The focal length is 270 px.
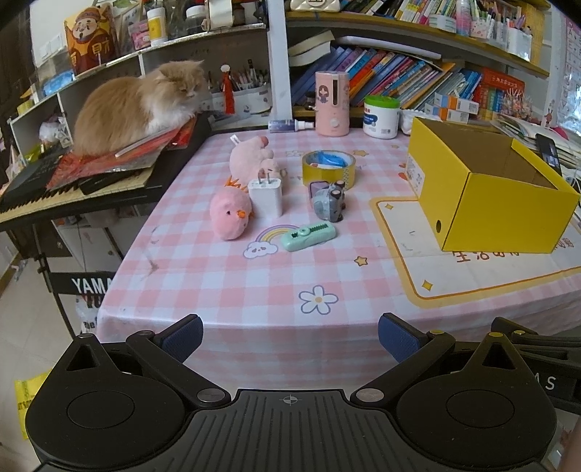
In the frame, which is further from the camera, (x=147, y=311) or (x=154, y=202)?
(x=154, y=202)

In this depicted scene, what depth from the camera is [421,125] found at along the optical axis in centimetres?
35.7

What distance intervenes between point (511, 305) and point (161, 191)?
0.596 meters

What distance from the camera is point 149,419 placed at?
0.046 m

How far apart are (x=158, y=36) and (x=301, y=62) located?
429 millimetres

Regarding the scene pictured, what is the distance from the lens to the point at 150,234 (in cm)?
37.0

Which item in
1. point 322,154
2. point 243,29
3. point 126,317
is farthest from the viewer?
point 243,29

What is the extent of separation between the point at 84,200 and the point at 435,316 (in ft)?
2.272

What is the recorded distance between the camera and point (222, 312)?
266mm

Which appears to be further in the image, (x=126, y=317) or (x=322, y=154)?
(x=322, y=154)

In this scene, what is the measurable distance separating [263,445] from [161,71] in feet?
2.236

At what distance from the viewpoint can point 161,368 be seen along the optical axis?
69 mm

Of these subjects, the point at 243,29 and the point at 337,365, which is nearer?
the point at 337,365

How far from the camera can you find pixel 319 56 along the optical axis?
57.4 cm

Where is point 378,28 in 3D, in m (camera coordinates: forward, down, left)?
(0.547, -0.627, -0.244)

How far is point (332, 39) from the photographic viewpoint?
1.845 ft

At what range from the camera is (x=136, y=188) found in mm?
478

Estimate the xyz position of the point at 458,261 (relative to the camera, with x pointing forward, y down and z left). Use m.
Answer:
(0.299, 0.015, -0.212)

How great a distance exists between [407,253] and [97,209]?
24.22 inches

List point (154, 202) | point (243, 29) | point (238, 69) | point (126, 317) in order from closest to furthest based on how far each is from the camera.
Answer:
point (126, 317), point (154, 202), point (243, 29), point (238, 69)

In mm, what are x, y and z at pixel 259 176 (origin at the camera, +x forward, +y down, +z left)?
(382, -107, 46)

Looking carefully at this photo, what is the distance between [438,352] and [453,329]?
225mm

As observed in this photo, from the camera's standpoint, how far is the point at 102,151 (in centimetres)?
50.3
